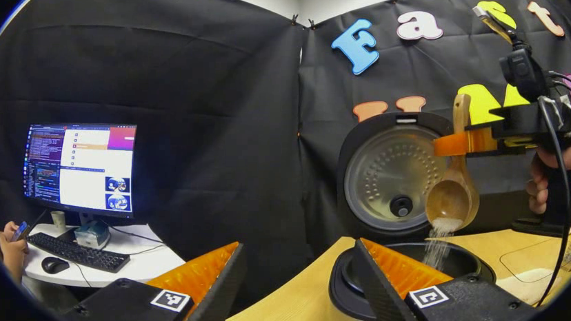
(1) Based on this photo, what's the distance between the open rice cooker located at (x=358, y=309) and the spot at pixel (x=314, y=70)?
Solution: 1.192 m
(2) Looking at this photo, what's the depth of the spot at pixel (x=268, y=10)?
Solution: 0.969 m
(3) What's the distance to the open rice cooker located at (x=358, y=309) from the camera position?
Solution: 0.181 m
